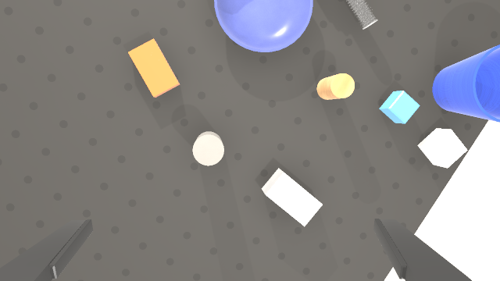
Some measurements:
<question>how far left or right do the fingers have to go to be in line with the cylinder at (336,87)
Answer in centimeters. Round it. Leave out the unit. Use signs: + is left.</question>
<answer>-9</answer>
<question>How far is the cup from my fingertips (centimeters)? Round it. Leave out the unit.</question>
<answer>37</answer>
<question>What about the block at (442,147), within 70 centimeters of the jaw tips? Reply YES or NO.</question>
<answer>YES</answer>
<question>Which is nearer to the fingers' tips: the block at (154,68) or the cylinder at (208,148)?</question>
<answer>cylinder</answer>
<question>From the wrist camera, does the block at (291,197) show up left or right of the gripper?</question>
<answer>right</answer>
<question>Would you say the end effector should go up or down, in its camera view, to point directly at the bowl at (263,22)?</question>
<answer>up</answer>
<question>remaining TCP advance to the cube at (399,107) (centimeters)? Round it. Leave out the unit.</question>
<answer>32</answer>
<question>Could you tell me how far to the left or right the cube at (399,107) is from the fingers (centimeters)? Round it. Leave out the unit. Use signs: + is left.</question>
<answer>-18</answer>
